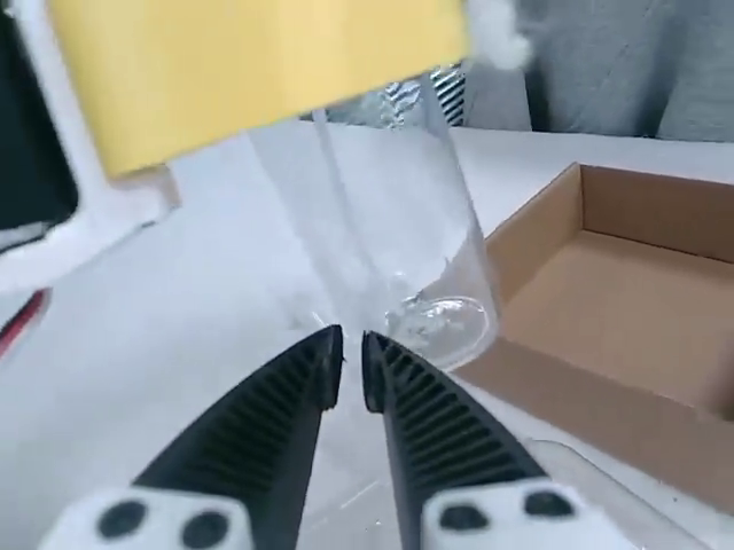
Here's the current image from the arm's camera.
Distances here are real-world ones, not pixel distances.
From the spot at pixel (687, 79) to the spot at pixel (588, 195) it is 0.150 m.
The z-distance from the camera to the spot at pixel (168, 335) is 0.388 m.
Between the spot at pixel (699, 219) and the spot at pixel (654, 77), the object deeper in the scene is the spot at pixel (654, 77).
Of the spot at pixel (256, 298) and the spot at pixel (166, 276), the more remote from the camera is the spot at pixel (166, 276).
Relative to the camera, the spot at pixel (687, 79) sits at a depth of 0.394 m.
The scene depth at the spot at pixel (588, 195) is 0.337 m.
